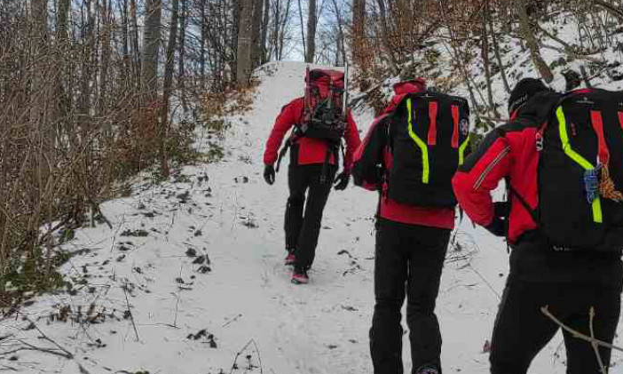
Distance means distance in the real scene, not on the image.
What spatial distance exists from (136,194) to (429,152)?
528 cm

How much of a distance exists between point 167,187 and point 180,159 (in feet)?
6.68

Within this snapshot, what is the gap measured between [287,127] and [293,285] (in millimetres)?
1562

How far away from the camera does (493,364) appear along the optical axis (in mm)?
3133

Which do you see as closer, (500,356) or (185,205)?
(500,356)

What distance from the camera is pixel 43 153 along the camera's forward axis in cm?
603

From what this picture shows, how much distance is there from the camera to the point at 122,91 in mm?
7461

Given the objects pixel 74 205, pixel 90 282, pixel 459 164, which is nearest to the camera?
pixel 459 164

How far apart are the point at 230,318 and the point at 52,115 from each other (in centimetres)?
242

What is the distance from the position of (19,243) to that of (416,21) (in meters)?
13.7

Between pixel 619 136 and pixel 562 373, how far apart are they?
2.72 m

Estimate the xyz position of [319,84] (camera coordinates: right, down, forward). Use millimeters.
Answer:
(91, -968, 6712)

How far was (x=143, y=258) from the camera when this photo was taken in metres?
6.27

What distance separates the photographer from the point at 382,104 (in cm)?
1538

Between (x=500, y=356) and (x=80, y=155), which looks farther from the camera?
(x=80, y=155)

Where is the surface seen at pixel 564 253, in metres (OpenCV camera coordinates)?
(1.09, 0.29, 2.88)

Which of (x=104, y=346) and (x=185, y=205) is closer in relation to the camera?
(x=104, y=346)

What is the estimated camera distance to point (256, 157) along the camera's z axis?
1280 cm

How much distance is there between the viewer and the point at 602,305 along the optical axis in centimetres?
288

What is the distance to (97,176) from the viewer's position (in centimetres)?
713

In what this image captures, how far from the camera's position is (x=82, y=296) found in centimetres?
506

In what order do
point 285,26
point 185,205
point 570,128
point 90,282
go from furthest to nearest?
point 285,26
point 185,205
point 90,282
point 570,128

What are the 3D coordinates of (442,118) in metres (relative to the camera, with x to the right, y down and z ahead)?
(0.82, -0.42, 4.28)
